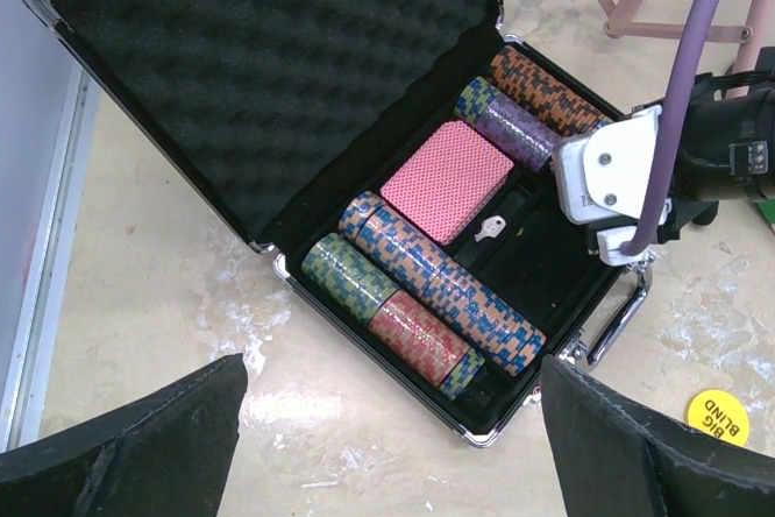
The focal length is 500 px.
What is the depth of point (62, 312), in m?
0.387
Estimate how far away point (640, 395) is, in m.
0.400
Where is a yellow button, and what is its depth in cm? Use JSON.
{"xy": [715, 412], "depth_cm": 39.5}
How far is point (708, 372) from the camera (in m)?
0.409
